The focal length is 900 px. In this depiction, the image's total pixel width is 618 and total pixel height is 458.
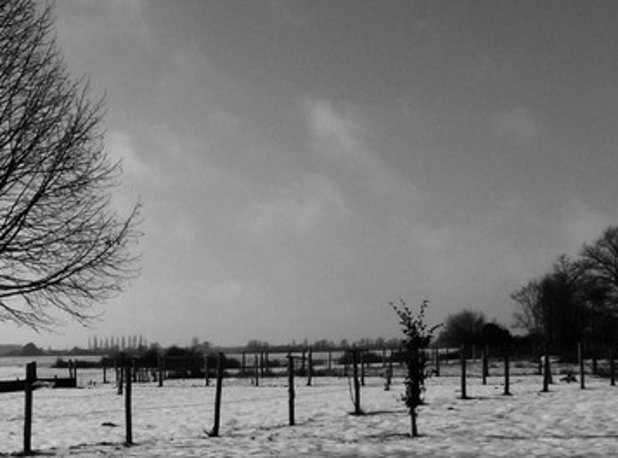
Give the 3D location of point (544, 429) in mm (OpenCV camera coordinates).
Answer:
(5067, 4375, 20807)

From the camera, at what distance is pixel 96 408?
31.0 m

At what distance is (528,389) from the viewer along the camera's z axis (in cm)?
3521

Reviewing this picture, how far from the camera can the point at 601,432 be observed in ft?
65.4

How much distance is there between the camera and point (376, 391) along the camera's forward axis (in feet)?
126

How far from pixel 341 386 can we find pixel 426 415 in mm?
21845

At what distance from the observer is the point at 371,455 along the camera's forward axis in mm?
16142

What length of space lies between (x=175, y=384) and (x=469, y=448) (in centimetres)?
3589

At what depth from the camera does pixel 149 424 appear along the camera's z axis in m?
23.7

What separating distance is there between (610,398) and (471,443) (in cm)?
1352

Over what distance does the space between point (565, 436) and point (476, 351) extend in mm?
54675

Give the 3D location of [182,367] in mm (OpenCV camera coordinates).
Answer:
(-9652, 10430, 67622)

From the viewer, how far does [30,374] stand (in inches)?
677

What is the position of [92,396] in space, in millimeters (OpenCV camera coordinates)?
(-9766, 7549, 39821)

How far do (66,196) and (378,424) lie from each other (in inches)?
408

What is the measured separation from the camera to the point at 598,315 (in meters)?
75.8

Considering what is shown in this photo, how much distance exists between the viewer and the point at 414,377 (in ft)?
70.5
